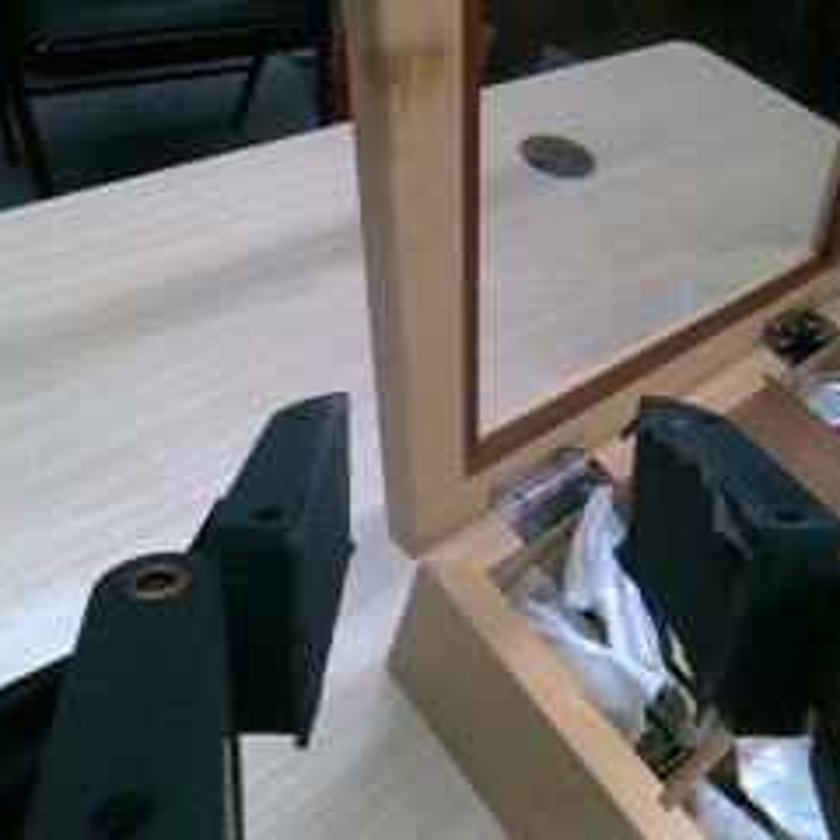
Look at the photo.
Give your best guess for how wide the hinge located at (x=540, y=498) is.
approximately 0.7in
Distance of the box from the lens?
approximately 7.2in
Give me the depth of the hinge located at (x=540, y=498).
approximately 8.6in
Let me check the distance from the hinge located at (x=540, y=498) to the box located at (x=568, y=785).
approximately 2.9in
